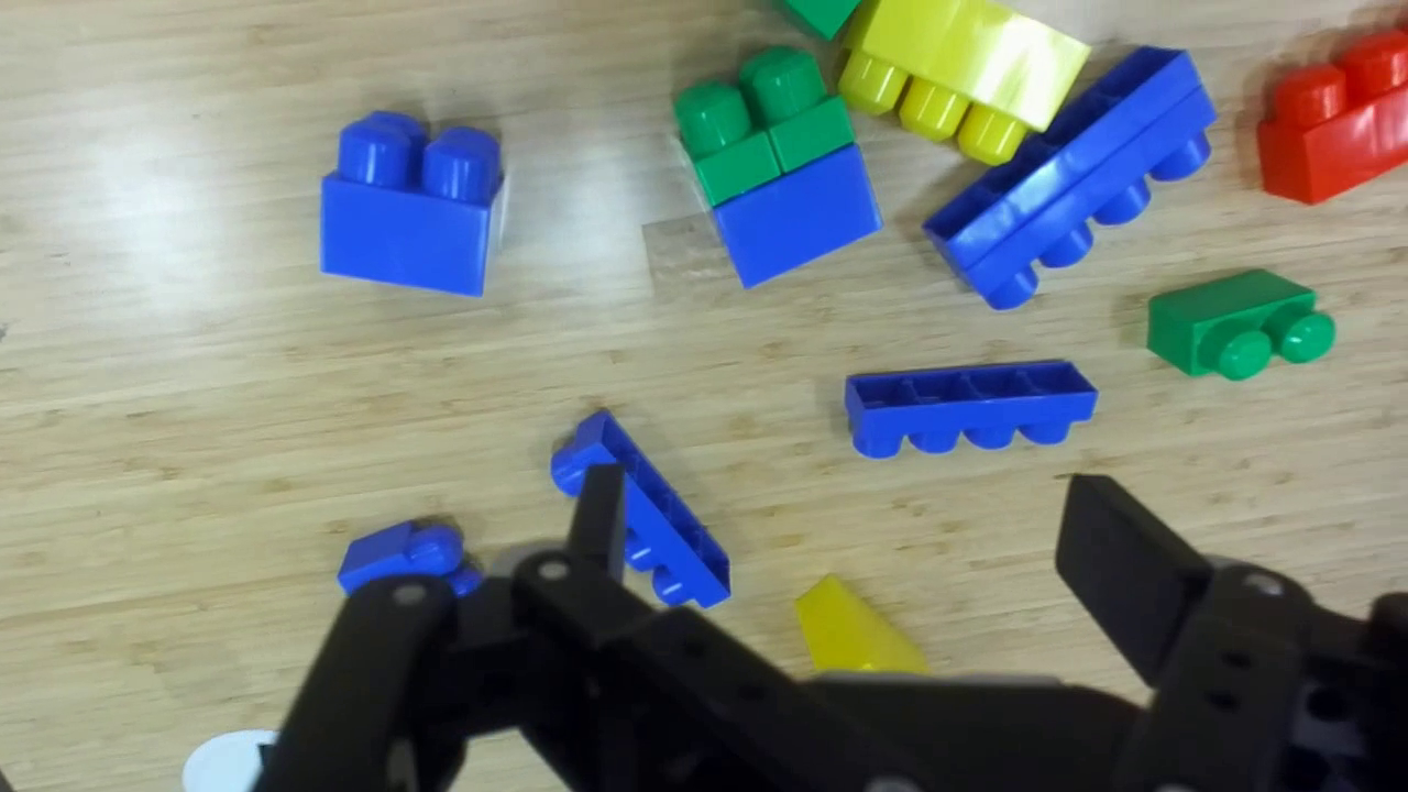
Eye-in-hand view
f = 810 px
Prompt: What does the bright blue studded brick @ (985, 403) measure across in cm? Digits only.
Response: 4.3

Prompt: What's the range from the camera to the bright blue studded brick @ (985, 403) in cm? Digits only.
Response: 42.3

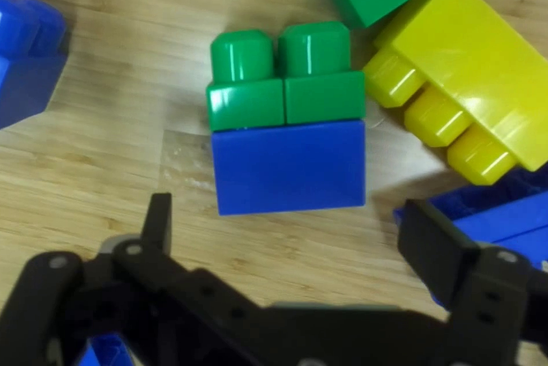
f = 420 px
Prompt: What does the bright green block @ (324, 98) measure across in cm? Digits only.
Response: 1.9

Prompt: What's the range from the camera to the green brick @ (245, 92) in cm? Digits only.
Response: 17.9

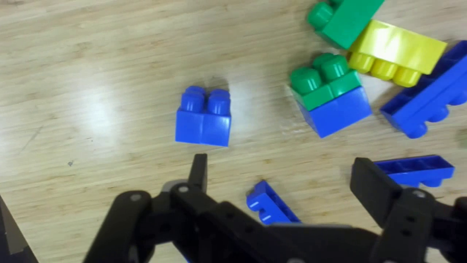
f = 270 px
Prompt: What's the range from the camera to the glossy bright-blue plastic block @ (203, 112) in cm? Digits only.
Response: 31.3

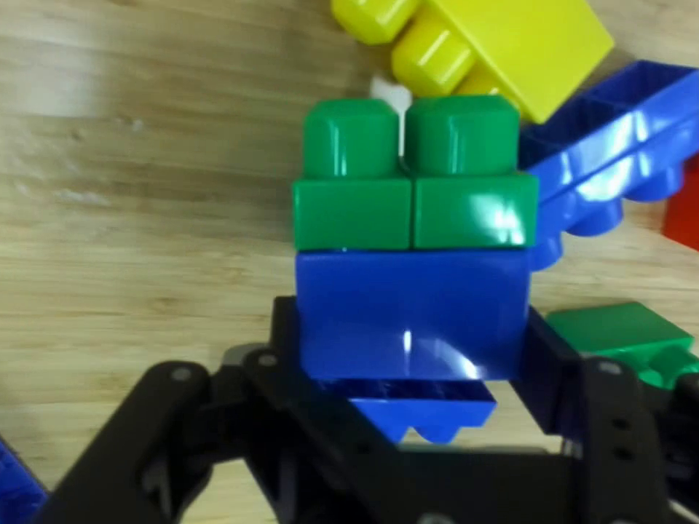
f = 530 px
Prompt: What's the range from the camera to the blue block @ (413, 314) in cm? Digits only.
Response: 15.1

